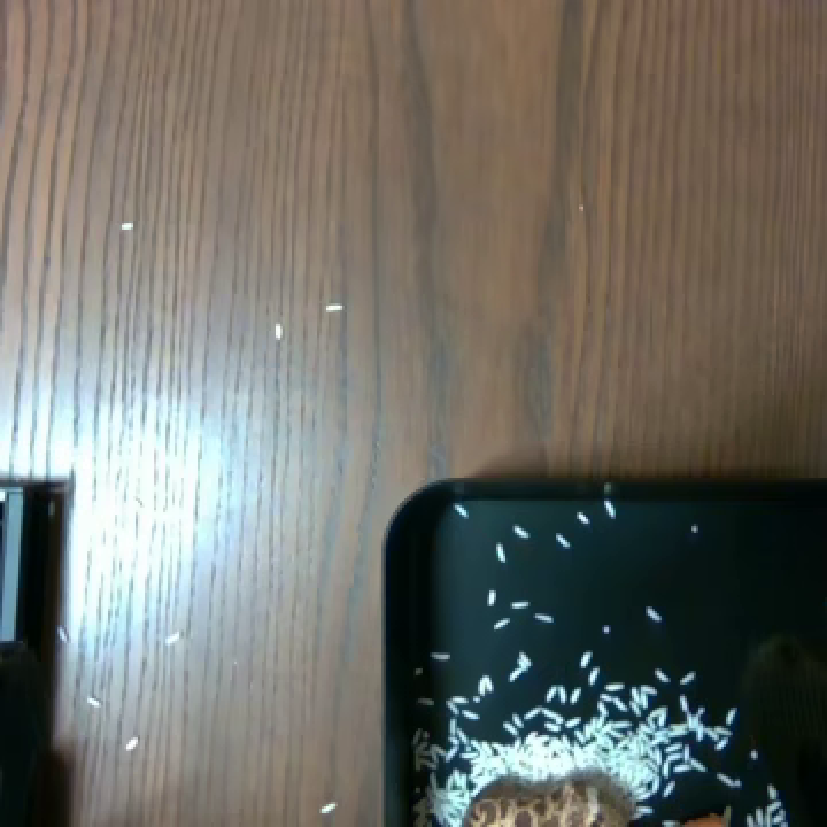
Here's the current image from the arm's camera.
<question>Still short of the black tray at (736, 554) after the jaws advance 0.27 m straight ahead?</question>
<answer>no</answer>
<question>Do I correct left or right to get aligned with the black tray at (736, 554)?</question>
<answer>Easy: right.</answer>
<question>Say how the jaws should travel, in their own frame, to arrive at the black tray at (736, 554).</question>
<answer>The gripper should go 0.132 m right, 0.102 m down and 0.163 m forward.</answer>
